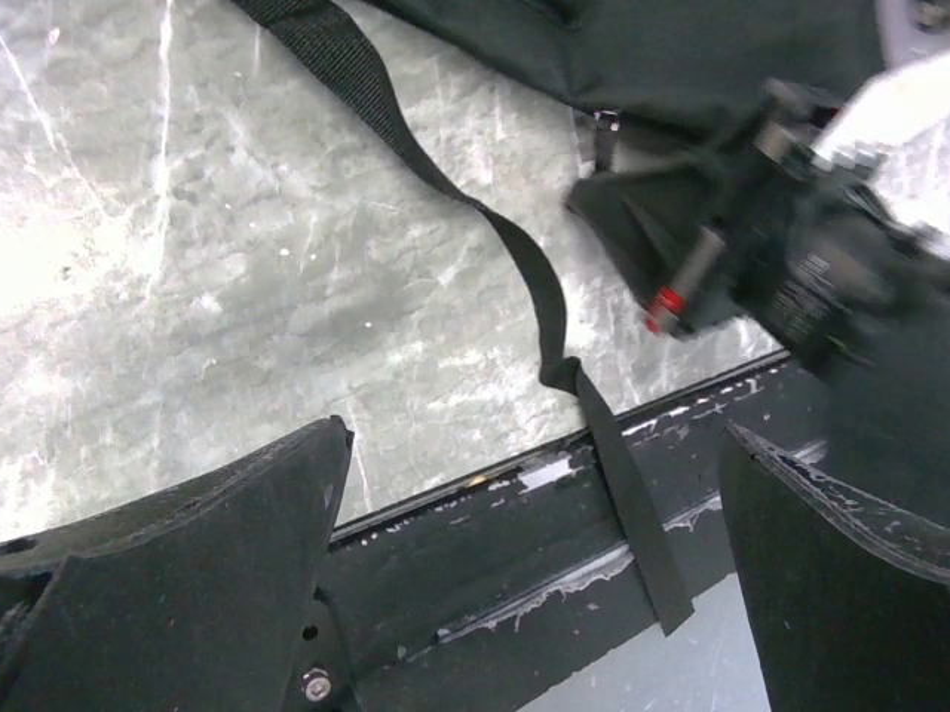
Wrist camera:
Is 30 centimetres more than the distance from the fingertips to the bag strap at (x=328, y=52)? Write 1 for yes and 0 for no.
1
